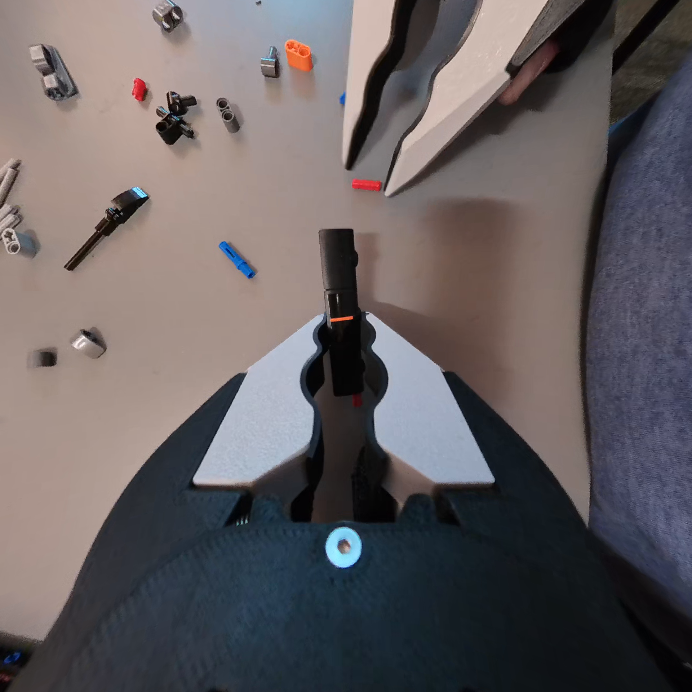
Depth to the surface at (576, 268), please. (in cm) 15.5 cm
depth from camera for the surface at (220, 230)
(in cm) 16.2 cm
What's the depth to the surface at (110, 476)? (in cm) 14.9 cm
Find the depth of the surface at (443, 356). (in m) 0.152 m
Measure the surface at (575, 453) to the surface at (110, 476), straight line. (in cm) 23.7 cm
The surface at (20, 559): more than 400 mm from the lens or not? no
